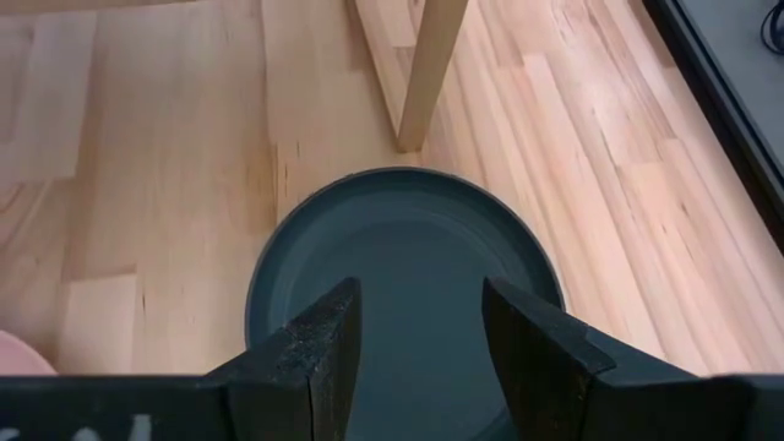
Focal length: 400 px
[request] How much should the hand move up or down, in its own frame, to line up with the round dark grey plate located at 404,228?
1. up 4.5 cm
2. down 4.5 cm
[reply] 2.
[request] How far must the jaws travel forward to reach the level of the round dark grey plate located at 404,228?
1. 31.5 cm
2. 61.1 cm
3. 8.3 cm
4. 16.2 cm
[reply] 4.
